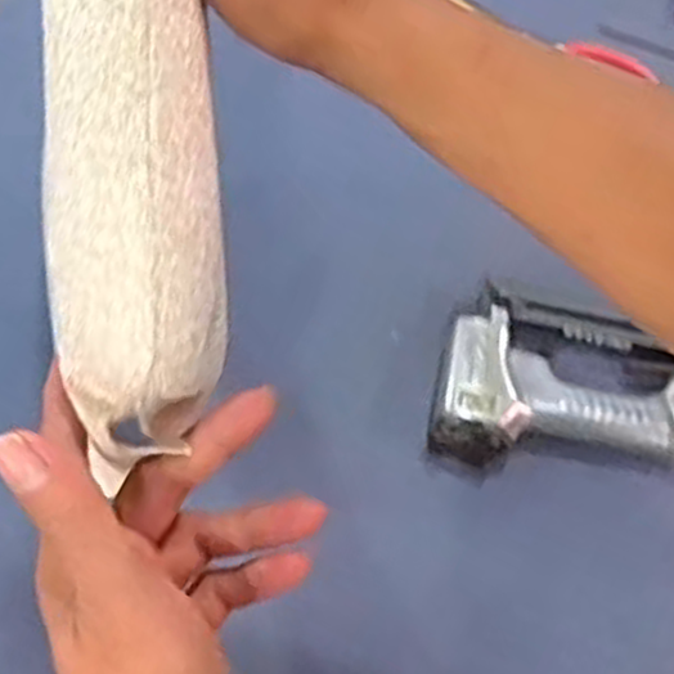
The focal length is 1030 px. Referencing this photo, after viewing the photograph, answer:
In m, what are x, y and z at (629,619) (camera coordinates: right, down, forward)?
(0.182, 0.179, 0.659)

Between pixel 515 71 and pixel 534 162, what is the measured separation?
1.16 inches

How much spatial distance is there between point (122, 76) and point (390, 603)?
44.7 centimetres

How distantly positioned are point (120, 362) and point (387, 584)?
400 millimetres

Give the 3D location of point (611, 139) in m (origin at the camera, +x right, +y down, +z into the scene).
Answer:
(0.085, -0.061, 0.343)

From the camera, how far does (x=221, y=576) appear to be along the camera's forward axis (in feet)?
1.177

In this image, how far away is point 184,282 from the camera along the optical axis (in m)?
0.301

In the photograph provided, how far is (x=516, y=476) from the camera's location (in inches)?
27.41

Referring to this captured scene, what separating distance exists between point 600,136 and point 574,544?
1.304ft

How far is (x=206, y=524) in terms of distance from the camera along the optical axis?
357mm

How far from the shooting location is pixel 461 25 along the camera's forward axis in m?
0.345

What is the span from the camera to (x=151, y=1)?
0.977ft

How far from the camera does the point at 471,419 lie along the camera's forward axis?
66.9cm

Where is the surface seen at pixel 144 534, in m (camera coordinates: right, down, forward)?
(-0.066, 0.068, 0.341)

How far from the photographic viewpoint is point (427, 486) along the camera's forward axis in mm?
692

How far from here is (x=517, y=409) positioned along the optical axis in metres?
0.687

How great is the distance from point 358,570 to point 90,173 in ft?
1.397

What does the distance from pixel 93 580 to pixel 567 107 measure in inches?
8.20
